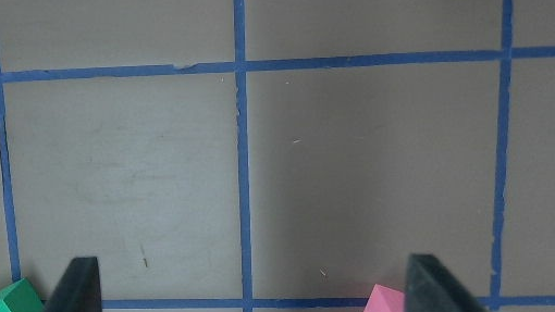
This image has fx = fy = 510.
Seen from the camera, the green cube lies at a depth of 502mm.
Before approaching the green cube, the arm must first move 215mm left and 186mm down.
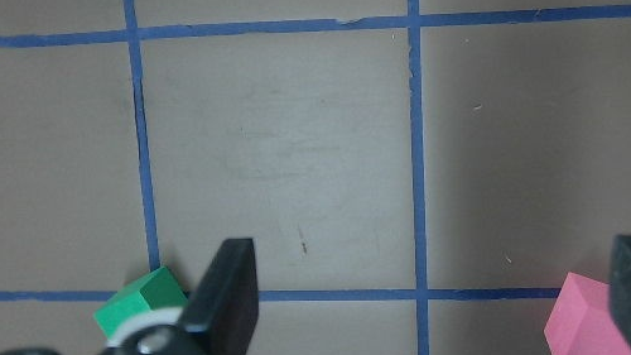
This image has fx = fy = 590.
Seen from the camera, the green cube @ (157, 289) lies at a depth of 506mm.
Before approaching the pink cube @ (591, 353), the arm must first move 136mm right and 207mm down.
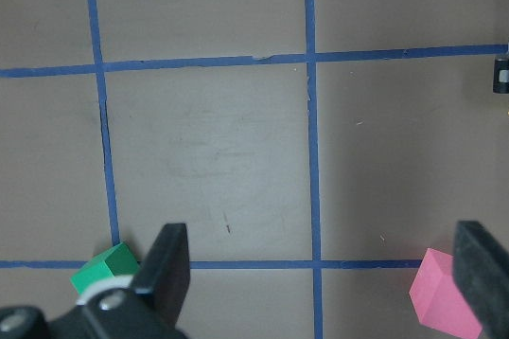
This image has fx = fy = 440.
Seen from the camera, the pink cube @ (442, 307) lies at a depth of 445mm.
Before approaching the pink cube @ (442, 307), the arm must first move 138mm right and 202mm down.
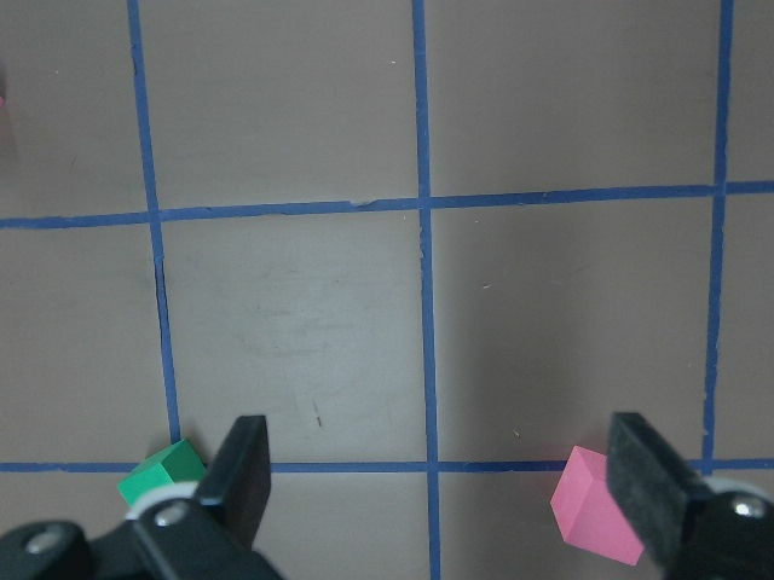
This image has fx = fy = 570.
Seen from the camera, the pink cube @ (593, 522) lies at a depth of 445mm.
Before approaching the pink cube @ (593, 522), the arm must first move 138mm right and 202mm down.
